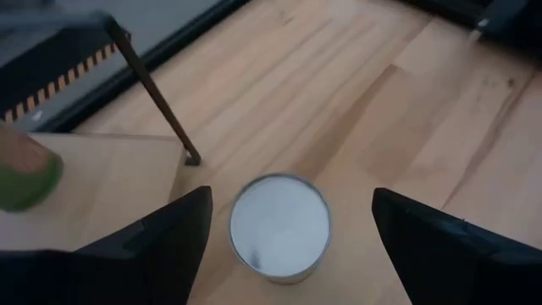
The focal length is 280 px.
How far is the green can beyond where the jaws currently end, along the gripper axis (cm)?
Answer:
12.2 cm
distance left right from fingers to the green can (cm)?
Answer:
left 22.1 cm
